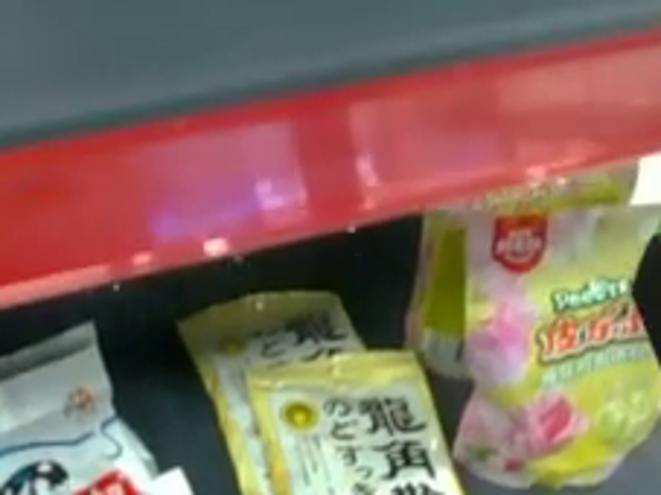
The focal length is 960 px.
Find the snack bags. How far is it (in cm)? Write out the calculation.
Location: (365, 467)
Edge pixels: (277, 492), (451, 456)
Span in pixels = sqrt((451 - 277)**2 + (492 - 456)**2) = 178 px
Real span ~ 12.6 cm
Distance from the camera = focal length * real span / span in pixels = 960 * 12.6 / 178 = 68.0 cm
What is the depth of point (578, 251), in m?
0.581
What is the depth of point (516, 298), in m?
0.583
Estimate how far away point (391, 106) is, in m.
0.278
